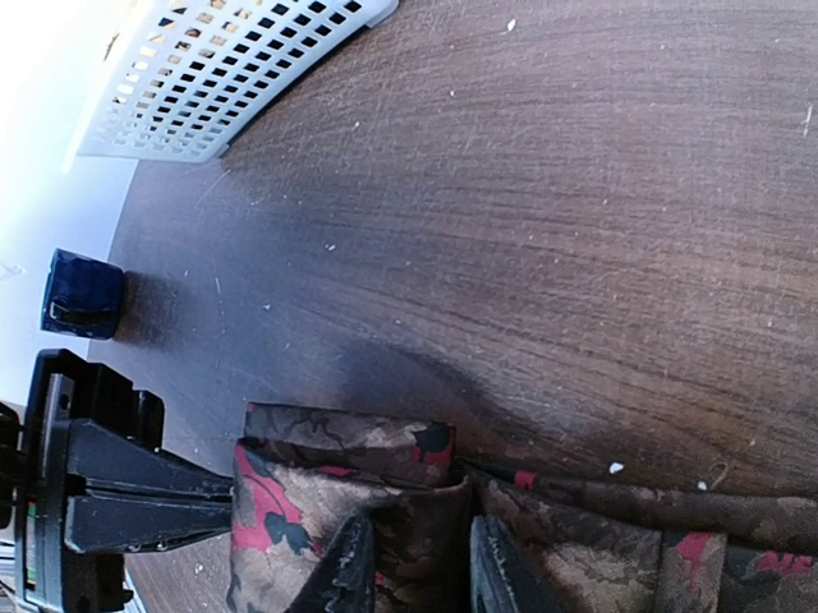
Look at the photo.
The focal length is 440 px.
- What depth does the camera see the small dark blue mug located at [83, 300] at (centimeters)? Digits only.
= 34.5
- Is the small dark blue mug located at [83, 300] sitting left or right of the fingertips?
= left
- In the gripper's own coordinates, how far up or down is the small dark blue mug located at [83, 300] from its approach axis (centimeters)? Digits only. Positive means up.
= -4.7
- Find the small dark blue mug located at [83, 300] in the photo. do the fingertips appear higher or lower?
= lower
